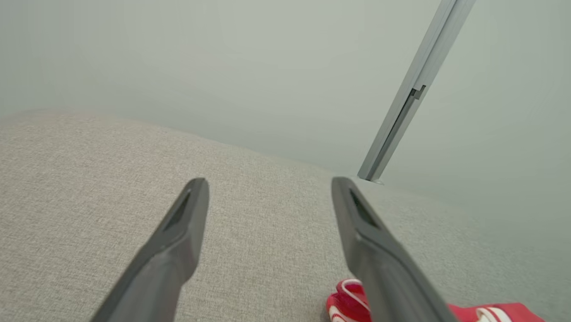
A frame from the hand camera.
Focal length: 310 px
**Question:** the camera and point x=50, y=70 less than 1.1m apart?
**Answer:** Yes

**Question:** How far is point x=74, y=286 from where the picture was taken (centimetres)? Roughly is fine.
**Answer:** 21cm.

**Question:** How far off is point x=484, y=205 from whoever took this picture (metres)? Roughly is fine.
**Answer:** Its depth is about 0.88m.

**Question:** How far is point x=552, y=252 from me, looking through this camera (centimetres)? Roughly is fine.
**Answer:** The camera is 49cm from point x=552, y=252.

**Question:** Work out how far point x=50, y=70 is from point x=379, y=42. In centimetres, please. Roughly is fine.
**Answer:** Somewhere around 72cm.

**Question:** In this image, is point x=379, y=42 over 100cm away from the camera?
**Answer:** No

